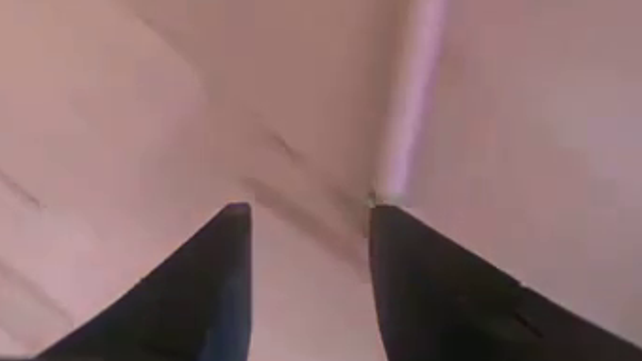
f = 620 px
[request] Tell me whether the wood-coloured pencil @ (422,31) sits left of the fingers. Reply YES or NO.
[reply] NO
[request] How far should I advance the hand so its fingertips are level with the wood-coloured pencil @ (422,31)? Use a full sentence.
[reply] The along-axis distance from the fingertips to the wood-coloured pencil @ (422,31) works out to 2.0 inches.
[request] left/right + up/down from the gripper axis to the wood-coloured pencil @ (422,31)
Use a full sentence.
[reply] The gripper should go 1.2 inches to the right and 1.0 inches up.
